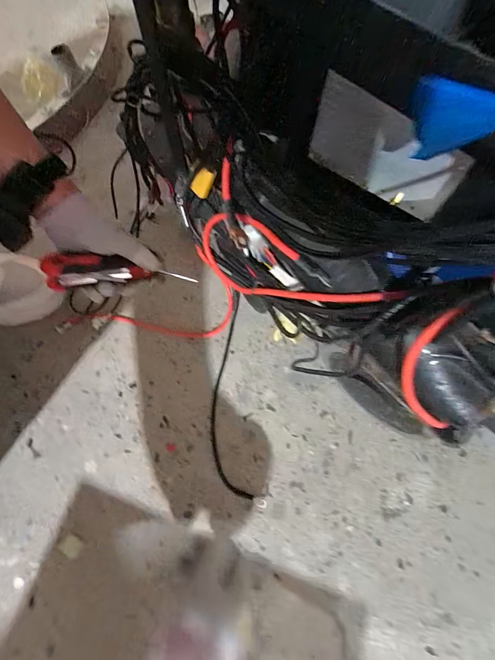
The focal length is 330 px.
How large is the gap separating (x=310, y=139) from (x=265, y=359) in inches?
11.87

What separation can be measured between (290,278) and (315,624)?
1.260ft

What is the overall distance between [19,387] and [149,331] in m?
0.20

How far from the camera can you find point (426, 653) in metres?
0.38

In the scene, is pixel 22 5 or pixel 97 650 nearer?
pixel 97 650

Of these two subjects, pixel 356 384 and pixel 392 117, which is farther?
pixel 356 384

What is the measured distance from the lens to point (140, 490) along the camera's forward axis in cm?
42.0

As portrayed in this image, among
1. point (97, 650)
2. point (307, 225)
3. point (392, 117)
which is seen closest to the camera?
point (392, 117)

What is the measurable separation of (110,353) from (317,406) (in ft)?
0.99

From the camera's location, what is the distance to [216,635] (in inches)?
9.96

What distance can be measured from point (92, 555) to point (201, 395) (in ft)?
0.73

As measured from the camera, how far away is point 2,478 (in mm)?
424

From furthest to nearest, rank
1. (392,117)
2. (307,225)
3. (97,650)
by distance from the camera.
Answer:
(97,650) > (307,225) > (392,117)

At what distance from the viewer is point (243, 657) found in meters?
0.37

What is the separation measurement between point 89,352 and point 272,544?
351mm

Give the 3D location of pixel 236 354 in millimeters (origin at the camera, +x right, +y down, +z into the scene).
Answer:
(-17, 34, 474)

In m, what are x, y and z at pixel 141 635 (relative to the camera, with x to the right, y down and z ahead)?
(-0.117, 0.334, 0.377)

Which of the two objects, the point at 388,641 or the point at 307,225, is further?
the point at 388,641

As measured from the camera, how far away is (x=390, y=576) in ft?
1.30

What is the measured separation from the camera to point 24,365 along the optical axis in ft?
1.55

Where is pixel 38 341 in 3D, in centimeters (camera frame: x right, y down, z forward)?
(-31.5, 1.5, 48.5)

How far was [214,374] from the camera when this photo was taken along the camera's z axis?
1.529 feet

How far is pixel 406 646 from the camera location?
377mm
